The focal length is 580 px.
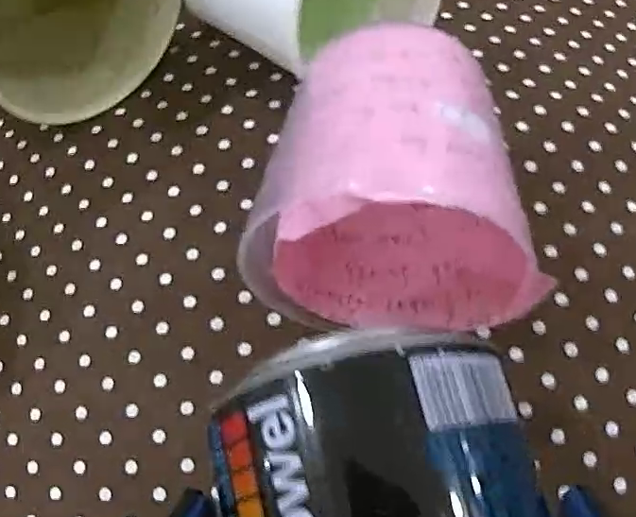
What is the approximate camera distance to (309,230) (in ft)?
0.428

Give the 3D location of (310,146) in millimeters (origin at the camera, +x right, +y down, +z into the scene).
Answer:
(-2, -26, 134)

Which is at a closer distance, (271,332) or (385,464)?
(385,464)

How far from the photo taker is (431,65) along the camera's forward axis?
139 millimetres

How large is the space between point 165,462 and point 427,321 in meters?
0.083

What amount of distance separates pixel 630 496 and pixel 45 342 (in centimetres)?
18.6

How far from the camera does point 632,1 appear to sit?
23.4 cm

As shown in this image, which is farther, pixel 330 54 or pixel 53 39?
pixel 53 39

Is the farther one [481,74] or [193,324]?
[193,324]

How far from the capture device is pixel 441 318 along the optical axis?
14.9cm

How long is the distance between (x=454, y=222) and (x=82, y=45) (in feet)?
0.615

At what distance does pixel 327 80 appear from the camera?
144 millimetres

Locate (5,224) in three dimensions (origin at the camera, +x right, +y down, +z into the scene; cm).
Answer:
(-11.9, -1.7, 19.8)

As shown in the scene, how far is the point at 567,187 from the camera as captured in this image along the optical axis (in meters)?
0.185

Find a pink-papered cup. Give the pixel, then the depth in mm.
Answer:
(395, 187), 116 mm

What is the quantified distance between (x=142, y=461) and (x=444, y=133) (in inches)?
4.70

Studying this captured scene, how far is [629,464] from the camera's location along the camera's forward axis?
14.1 centimetres

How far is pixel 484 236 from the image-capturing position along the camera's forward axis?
12.0 cm
